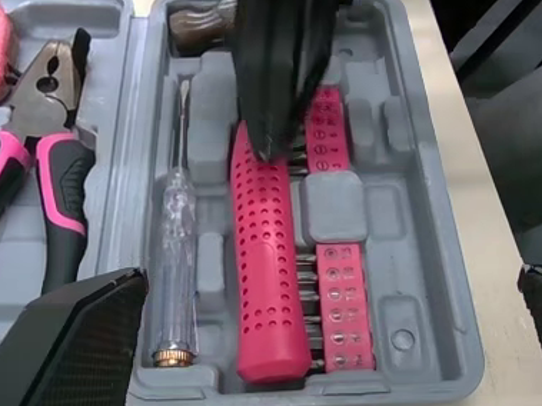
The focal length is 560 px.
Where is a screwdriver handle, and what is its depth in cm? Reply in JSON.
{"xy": [275, 355], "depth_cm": 17.6}
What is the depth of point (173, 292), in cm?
18.9
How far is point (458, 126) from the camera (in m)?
0.243
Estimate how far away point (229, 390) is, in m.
0.176
